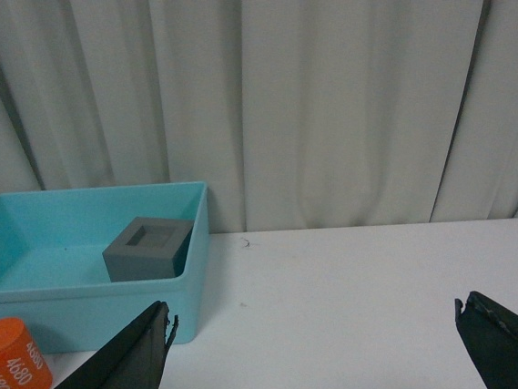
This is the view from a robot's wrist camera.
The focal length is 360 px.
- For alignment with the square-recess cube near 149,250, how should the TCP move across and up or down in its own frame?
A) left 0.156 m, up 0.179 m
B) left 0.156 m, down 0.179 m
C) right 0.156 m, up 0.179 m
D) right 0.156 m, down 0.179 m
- B
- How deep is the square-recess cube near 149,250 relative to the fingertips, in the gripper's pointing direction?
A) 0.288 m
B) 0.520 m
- A
